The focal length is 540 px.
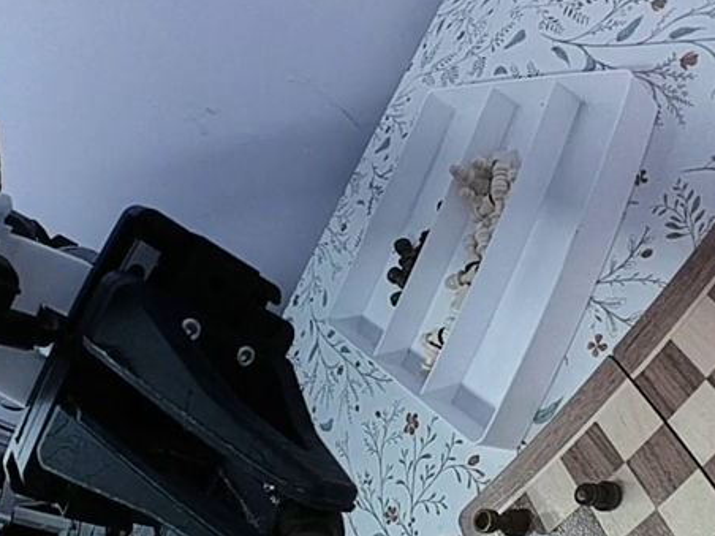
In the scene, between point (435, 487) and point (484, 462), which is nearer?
point (484, 462)

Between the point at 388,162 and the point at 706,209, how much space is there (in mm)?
417

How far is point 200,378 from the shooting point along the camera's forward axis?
11.9 centimetres

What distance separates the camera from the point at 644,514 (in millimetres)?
214

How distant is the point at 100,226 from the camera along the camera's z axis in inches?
26.62

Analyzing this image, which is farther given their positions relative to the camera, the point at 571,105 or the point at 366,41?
the point at 366,41

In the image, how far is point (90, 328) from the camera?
13.3 cm

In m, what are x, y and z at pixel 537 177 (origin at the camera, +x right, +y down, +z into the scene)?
(0.134, -0.068, 0.384)

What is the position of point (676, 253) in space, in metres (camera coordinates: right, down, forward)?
(0.187, -0.010, 0.280)

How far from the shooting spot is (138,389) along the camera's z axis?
0.398 ft

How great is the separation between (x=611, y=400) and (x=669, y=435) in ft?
0.136

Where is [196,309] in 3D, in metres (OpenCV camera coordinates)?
(-0.053, 0.013, 0.173)

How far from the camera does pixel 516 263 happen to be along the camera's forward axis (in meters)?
0.392

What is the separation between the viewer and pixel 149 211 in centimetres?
15.7

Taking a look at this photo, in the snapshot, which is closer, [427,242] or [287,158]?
[427,242]

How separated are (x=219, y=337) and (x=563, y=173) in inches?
12.18

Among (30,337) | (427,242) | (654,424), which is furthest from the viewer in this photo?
(427,242)

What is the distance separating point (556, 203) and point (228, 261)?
0.280 m

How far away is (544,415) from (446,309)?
140mm

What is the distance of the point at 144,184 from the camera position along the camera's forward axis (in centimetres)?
68.2

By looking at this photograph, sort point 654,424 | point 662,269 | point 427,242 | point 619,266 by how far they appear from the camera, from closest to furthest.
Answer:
1. point 654,424
2. point 662,269
3. point 619,266
4. point 427,242

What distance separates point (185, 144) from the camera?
27.06 inches

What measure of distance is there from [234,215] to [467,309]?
452mm
